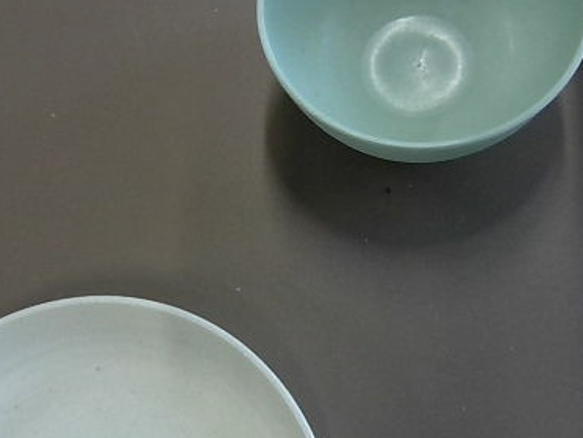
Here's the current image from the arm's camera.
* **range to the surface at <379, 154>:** 29 centimeters.
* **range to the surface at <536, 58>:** 31 centimeters.
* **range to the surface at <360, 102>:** 33 centimeters.
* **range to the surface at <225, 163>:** 34 centimeters.
